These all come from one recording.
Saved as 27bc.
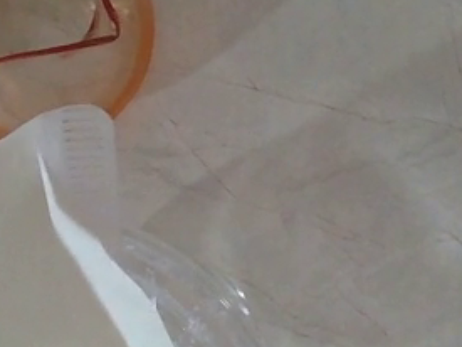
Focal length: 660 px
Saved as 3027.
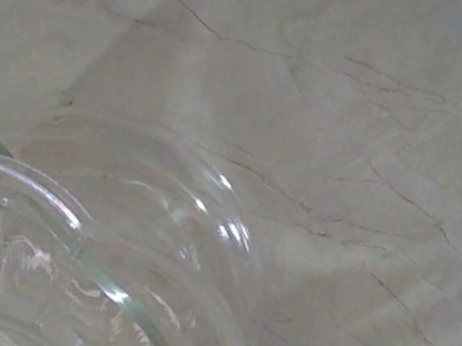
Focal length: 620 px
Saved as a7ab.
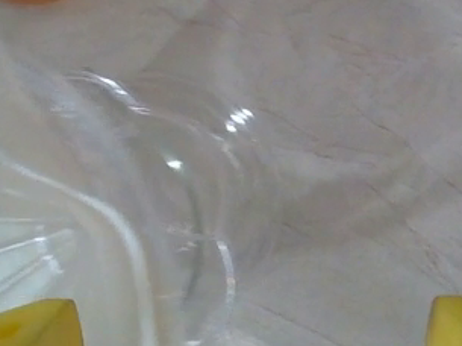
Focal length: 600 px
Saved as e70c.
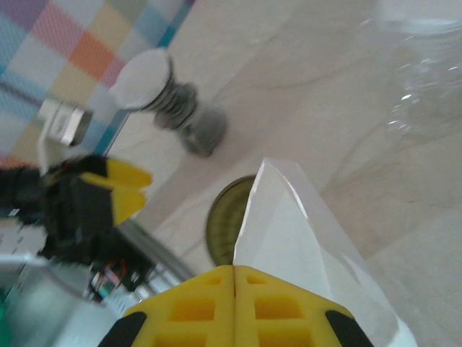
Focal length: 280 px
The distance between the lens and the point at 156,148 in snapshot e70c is 64.1cm.
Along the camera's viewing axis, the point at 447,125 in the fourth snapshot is 36.1cm out.
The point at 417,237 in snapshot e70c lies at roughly 33.7cm from the camera.
